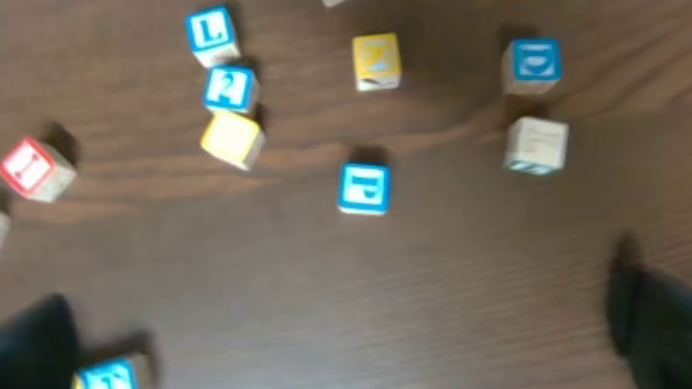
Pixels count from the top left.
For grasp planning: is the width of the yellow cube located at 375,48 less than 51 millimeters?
yep
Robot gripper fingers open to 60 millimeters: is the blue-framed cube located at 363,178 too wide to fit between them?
nope
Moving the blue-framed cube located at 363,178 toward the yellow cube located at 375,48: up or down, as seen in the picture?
up
